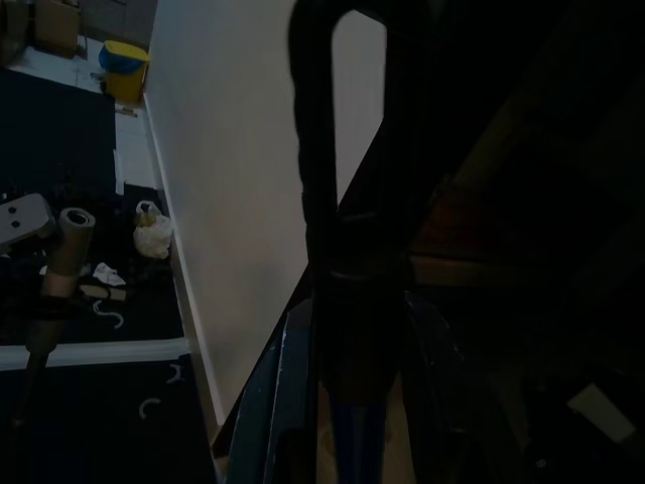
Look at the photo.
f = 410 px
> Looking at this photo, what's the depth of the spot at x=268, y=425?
About 66 mm
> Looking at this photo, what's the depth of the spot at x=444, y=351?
About 79 mm
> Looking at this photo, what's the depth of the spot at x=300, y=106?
About 71 mm
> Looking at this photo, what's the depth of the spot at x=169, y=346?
About 1171 mm
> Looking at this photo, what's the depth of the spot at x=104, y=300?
About 1207 mm
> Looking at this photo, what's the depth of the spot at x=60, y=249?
About 377 mm
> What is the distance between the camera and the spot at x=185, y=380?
About 1108 mm
